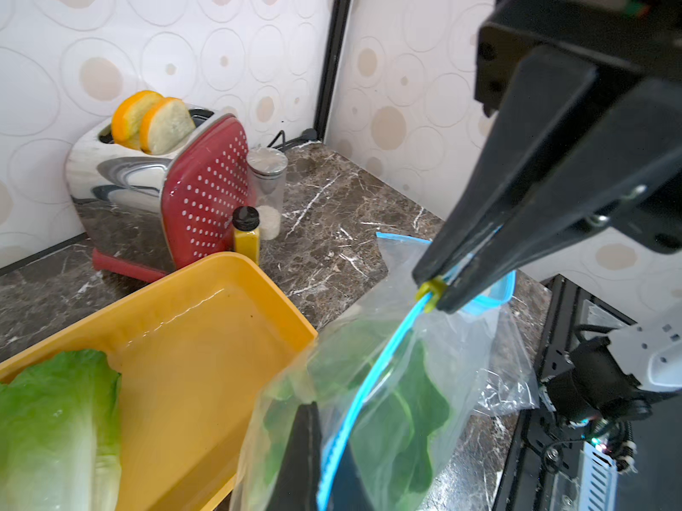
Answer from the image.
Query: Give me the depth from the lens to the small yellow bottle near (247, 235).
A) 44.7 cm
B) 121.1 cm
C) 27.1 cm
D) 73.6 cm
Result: A)
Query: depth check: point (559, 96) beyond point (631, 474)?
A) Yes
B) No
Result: B)
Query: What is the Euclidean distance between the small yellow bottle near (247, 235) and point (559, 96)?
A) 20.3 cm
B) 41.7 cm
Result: B)
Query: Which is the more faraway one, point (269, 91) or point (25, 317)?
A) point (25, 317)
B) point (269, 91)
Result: B)
